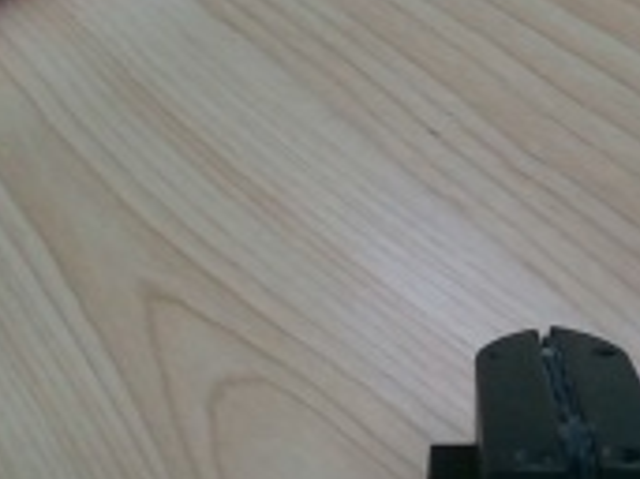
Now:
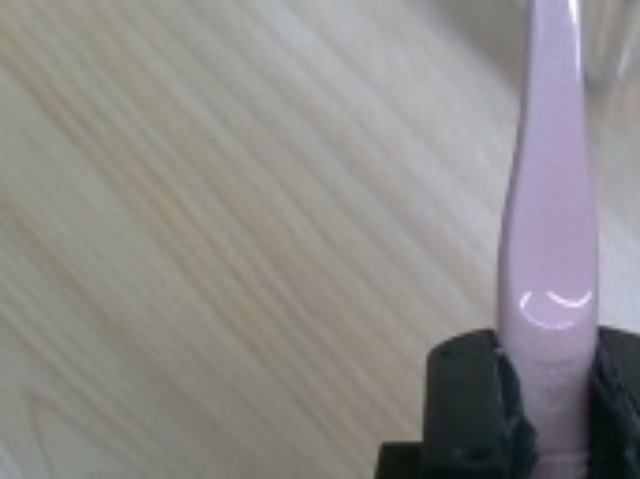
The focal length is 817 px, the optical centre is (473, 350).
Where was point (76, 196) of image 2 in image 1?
[233, 77]
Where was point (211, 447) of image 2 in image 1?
[394, 330]
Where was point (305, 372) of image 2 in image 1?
[527, 228]
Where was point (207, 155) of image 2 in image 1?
[393, 22]
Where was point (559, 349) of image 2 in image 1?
moved
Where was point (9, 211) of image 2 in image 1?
[151, 100]
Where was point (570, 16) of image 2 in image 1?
out of view
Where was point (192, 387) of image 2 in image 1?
[369, 259]
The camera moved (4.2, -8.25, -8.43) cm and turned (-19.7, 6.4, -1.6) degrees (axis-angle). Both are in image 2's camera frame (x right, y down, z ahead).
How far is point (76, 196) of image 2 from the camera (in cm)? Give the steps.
Match in image 1: (233, 77)
Lens distortion: small
Without the rotation = (233, 77) rotated by (19.7, -6.4, 1.6) degrees = (79, -327)
Disparity in y = -327 − 196 = -523 px
Pixels from centre = -327 − 350 = -677 px
Depth = (focal length × move down − pixels from centre × move ahead) / disparity = (817 × (-8.25) − (-677) × (-8.43)) / (-523) = (-6740.25 − 5707.11) / (-523) = -12447.36 / (-523) = 23.8 cm
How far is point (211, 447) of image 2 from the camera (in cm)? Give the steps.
Match in image 1: (394, 330)
Lens distortion: small
Without the rotation = (394, 330) rotated by (19.7, -6.4, 1.6) degrees = (295, 27)
Disparity in y = 27 − 447 = -420 px
Pixels from centre = 27 − 350 = -323 px
Depth = (focal length × move down − pixels from centre × move ahead) / disparity = (817 × (-8.25) − (-323) × (-8.43)) / (-420) = (-6740.25 − 2722.89) / (-420) = -9463.14 / (-420) = 22.5 cm
